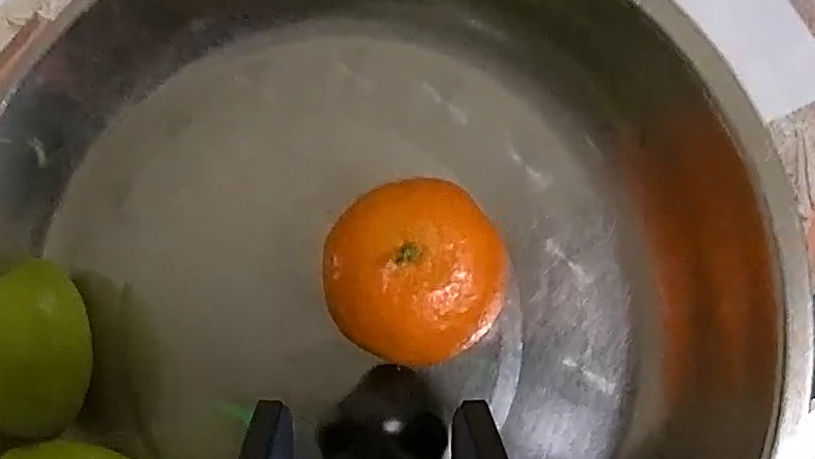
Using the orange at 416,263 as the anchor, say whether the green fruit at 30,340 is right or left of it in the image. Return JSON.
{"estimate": "left"}
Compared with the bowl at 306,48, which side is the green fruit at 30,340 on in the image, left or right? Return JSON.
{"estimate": "left"}
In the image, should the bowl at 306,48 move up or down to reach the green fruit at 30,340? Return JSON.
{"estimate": "down"}
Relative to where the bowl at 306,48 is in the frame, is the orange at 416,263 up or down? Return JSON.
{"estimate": "down"}
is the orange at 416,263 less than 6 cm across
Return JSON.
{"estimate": true}
